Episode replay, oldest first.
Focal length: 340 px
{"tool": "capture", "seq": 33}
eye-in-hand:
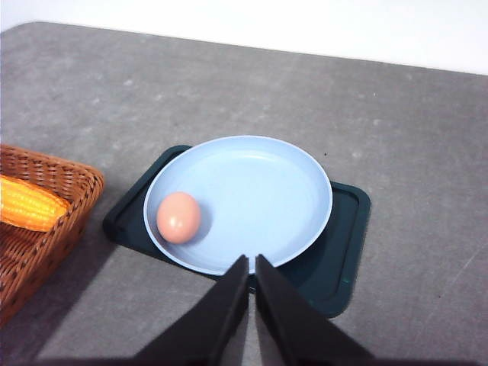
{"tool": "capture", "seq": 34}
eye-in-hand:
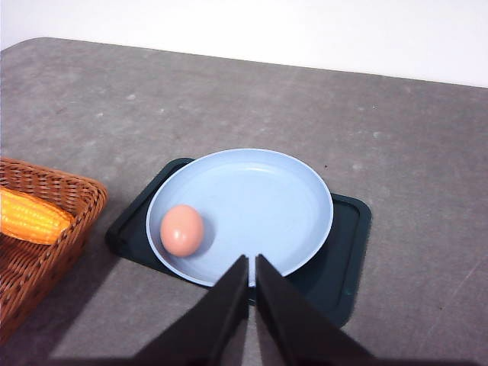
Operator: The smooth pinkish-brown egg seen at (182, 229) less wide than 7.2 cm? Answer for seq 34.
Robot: yes
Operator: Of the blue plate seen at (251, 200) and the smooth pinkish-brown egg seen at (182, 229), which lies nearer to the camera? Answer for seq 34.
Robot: the smooth pinkish-brown egg
